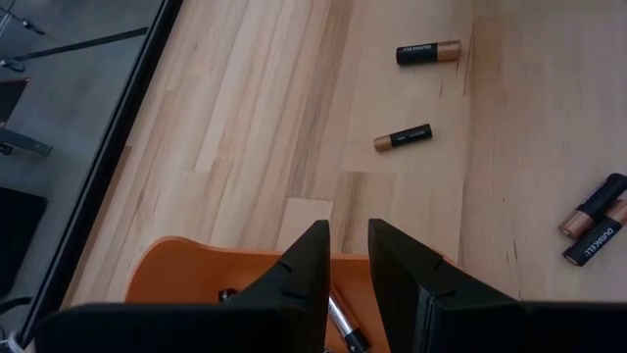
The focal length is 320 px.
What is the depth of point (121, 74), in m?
2.146
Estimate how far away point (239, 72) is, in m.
0.352
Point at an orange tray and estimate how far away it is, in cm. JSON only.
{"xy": [186, 270], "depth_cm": 22.3}
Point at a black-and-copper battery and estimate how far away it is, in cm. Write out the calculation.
Location: (445, 50)
Edges: (395, 56), (461, 49)
Size in the image = √((461 - 395)² + (56 - 49)²) = 66 px
Actual size ≈ 4.9 cm
Depth = focal length · actual size / size in the image = 320 · 4.9 / 66 = 23.8 cm
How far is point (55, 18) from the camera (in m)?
3.042
